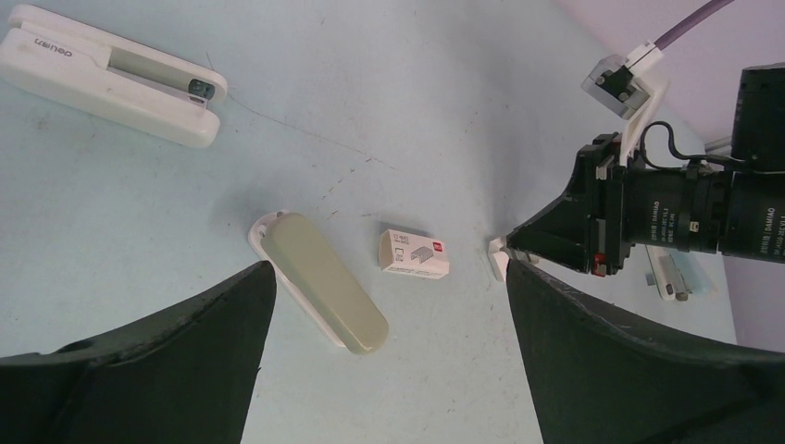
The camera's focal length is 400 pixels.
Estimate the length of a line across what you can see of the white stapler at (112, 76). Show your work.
Physical size ≈ 4.6 cm
Opposite edges: (98, 115), (126, 39)
Size in pixels = √((126 - 98)² + (115 - 39)²) = 81 px
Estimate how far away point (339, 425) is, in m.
0.265
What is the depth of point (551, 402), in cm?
10.9
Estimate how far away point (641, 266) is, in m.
0.545
